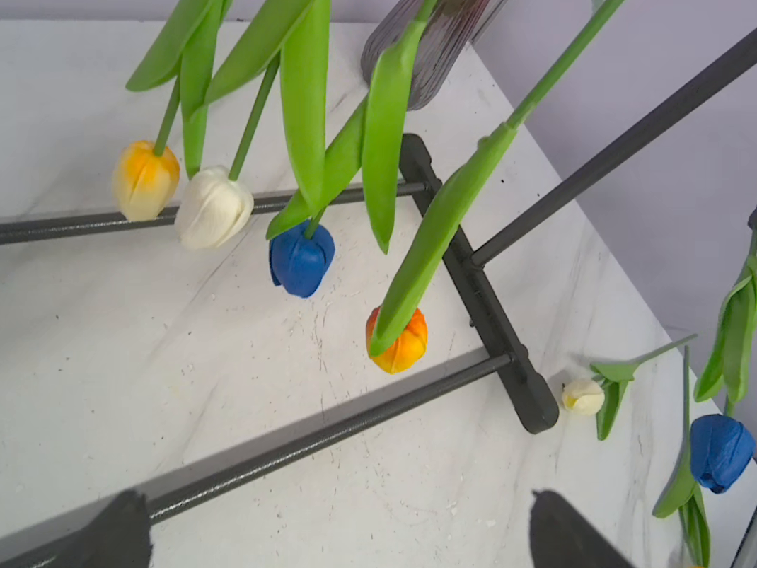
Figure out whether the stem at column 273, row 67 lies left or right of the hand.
left
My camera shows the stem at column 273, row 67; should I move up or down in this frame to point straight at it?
up
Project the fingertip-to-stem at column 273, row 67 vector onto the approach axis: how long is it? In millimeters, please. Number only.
161
